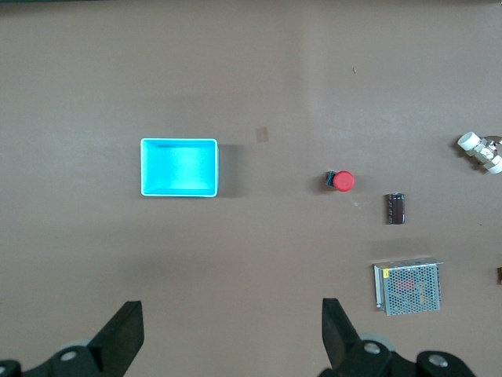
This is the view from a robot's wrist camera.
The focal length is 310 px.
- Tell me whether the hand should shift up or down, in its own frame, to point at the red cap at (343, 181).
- Up.
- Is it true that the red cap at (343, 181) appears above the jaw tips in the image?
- Yes.
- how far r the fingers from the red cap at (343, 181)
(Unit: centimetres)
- About 43.6 centimetres.
